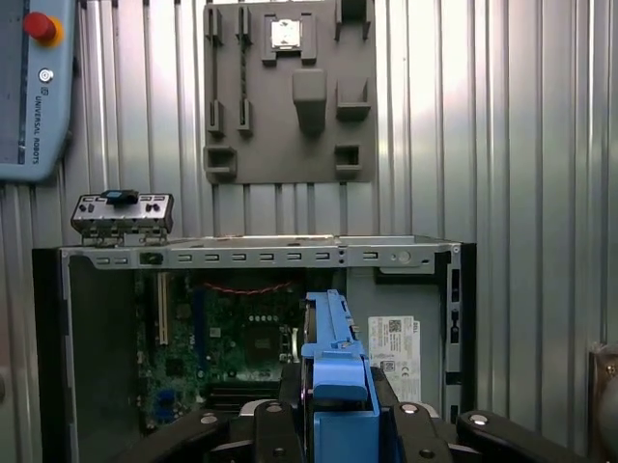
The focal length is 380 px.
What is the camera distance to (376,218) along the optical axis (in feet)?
1.550

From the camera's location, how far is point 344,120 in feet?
1.509

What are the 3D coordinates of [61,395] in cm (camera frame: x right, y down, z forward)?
(-20.7, 13.4, 31.6)

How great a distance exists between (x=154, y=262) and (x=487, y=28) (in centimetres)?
46.2

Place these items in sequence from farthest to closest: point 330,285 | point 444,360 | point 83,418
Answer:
point 330,285 → point 83,418 → point 444,360

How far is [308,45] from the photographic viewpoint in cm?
44.7

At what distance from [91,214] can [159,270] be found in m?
0.133

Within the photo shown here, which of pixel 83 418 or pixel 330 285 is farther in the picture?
pixel 330 285

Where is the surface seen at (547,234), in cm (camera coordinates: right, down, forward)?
(29.2, -0.2, 46.5)

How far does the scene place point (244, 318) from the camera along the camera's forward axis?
46.1 centimetres

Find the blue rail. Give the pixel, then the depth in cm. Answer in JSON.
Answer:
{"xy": [334, 371], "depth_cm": 12.4}

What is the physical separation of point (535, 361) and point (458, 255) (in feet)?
0.903

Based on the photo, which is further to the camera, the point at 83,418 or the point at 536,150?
the point at 536,150

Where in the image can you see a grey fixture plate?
(289, 93)

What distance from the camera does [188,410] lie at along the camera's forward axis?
1.538 ft

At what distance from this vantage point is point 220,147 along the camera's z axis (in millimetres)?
428

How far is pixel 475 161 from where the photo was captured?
465 millimetres

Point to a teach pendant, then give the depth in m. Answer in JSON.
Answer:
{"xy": [28, 93], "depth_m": 0.442}

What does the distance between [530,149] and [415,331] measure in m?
0.297

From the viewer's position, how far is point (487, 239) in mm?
468
